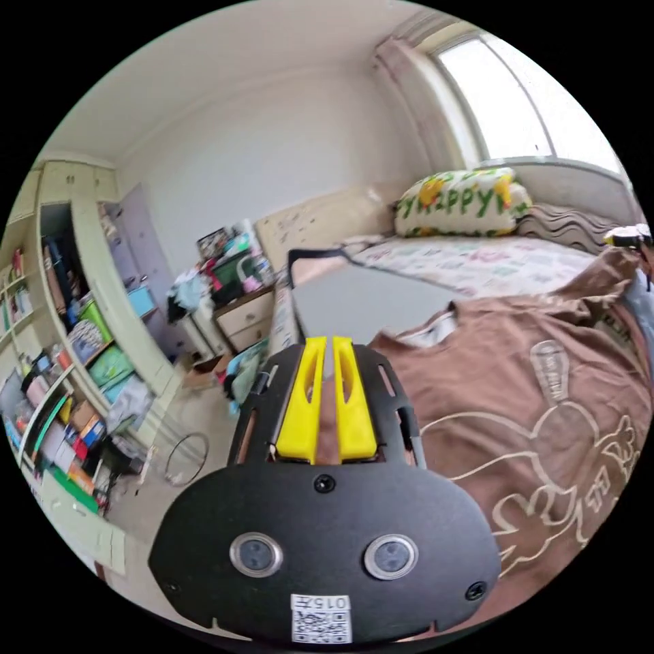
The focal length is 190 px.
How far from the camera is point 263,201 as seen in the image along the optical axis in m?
1.51

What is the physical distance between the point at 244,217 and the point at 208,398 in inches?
64.95

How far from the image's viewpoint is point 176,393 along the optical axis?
1.54m

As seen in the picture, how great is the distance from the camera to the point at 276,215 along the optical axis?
5.142 feet

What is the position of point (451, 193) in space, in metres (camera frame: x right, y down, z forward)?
(0.811, -0.923, 0.906)

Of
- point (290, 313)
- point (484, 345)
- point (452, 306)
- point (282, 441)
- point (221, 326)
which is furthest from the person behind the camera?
point (221, 326)

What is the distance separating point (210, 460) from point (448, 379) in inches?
46.17

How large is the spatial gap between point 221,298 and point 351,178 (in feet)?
5.59

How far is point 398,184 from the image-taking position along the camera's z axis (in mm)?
1628

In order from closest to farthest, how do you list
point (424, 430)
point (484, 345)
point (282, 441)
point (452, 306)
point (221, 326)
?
point (282, 441), point (424, 430), point (484, 345), point (452, 306), point (221, 326)

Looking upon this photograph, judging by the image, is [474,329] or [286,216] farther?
[286,216]

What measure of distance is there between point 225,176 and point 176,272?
1.10 m

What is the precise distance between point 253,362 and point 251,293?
79.3 cm

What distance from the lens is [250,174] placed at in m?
1.36

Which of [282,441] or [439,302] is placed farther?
[439,302]

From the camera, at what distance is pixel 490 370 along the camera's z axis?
234 millimetres

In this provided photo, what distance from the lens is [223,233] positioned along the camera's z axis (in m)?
1.51

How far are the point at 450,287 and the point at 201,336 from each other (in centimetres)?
173.7

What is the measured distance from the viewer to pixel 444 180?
3.091 ft

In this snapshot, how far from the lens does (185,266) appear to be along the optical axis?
61.51 inches

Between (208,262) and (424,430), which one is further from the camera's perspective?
(208,262)

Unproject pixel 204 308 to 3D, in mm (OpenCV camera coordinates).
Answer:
(-1014, -196, 1348)

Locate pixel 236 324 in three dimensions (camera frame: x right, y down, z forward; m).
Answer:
(-0.729, -0.067, 1.393)
